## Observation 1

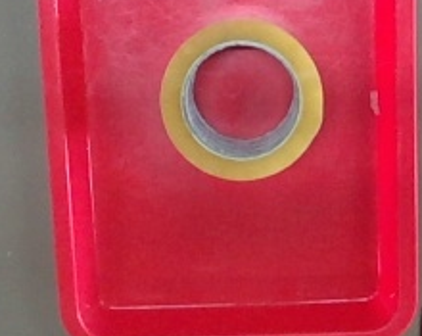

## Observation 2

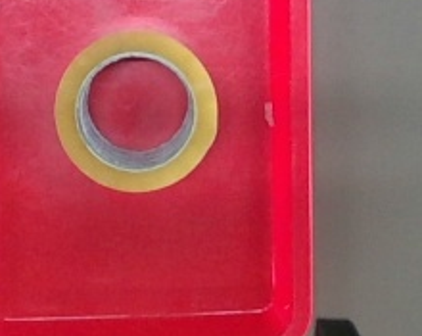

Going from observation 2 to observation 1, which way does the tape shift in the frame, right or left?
right
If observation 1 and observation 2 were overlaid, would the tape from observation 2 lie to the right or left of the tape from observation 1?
left
